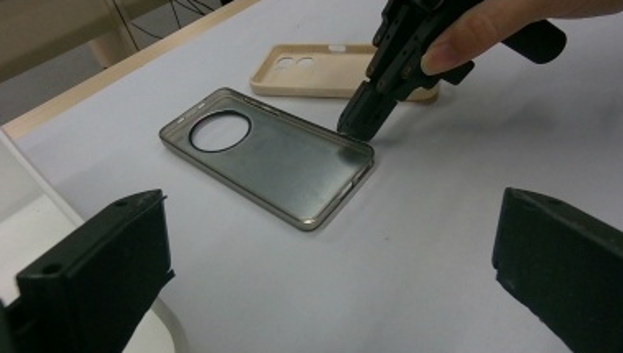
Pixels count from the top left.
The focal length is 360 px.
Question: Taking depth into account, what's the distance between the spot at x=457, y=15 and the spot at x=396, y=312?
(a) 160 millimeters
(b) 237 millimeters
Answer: (a) 160 millimeters

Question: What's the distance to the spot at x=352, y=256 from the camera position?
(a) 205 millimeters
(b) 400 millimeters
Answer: (a) 205 millimeters

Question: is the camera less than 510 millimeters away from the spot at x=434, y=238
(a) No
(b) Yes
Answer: (b) Yes

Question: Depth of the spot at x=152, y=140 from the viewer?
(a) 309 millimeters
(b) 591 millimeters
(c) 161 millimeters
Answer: (a) 309 millimeters

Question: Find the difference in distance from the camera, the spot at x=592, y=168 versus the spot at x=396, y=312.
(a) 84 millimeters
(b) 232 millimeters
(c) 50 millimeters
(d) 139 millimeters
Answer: (c) 50 millimeters

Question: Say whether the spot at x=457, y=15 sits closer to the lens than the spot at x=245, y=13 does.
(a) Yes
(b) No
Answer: (a) Yes

